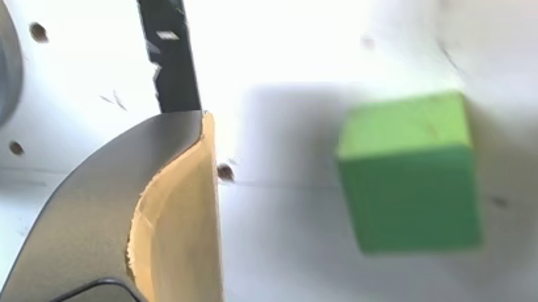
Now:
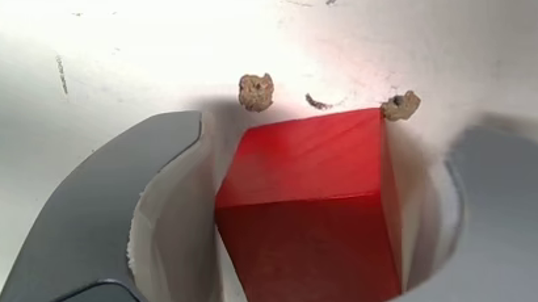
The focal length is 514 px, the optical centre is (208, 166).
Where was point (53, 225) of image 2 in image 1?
on the gripper
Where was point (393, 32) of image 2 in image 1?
out of view
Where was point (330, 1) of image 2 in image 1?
out of view
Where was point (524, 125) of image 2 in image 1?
out of view
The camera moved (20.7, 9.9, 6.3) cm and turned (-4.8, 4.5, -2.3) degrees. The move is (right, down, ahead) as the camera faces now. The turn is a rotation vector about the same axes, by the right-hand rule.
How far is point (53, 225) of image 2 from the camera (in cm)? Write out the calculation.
Same point in image 1: it moves with the camera, so can't triangulate
Depth ≈ 8.6 cm
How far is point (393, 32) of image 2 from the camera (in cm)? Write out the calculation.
Same point in image 1: out of view, so can't triangulate
Depth ≈ 12.7 cm
